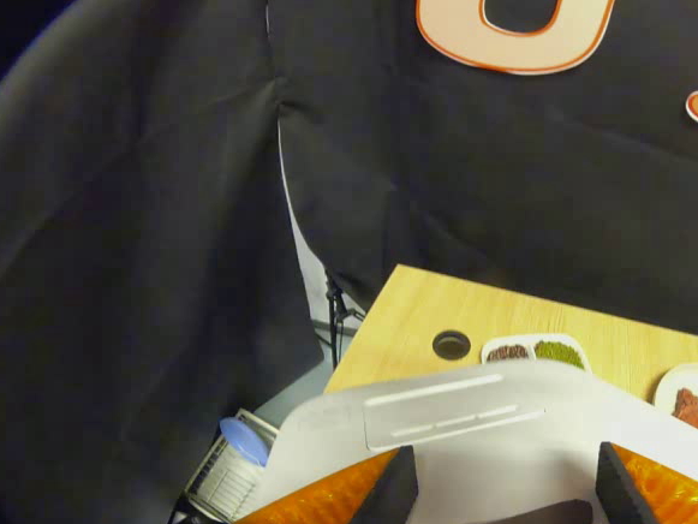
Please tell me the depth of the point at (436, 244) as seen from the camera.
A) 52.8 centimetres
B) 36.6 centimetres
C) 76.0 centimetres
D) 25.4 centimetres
C
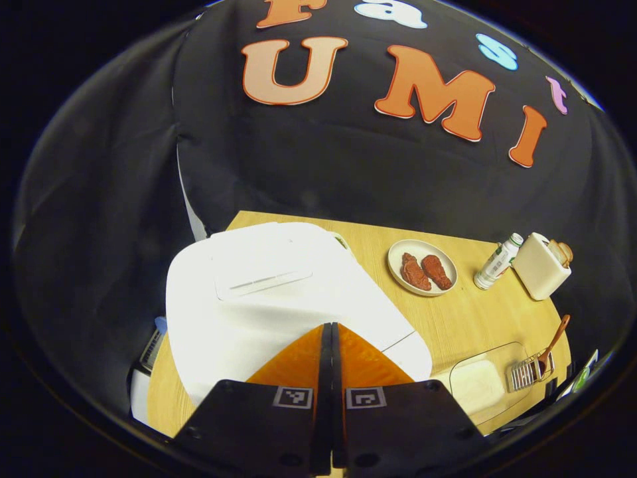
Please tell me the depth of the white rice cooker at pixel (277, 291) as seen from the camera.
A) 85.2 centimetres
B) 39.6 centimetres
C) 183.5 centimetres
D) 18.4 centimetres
D
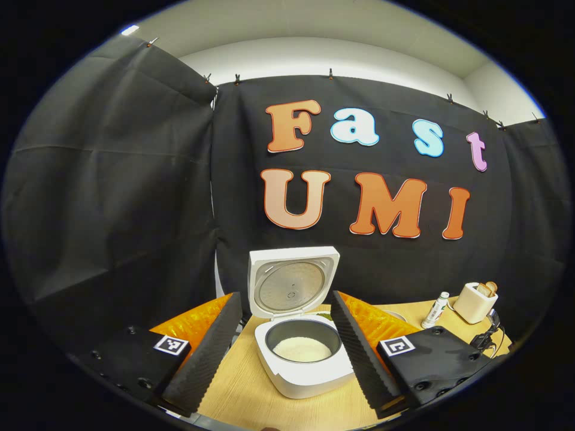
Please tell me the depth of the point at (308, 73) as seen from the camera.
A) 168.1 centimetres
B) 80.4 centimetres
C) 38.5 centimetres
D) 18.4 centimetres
B
